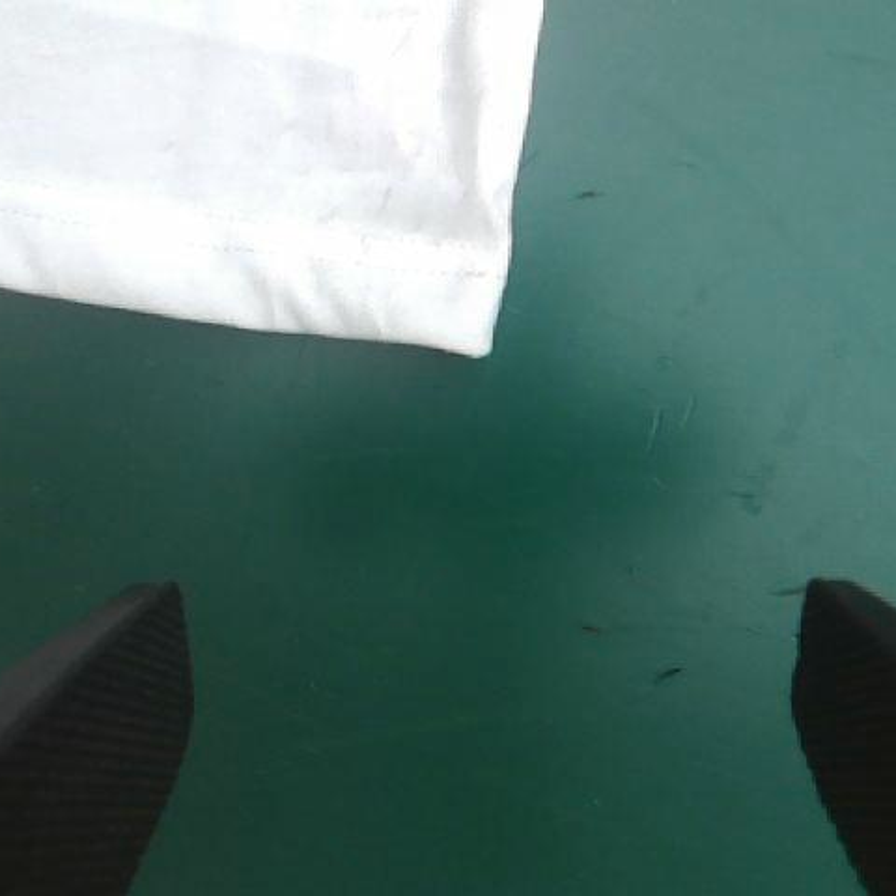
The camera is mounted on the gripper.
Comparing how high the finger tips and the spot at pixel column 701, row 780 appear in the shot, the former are higher.
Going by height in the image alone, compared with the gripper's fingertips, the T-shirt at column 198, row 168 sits higher.
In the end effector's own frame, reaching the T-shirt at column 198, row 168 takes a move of 0.055m to the left, 0.053m up and 0.080m forward.
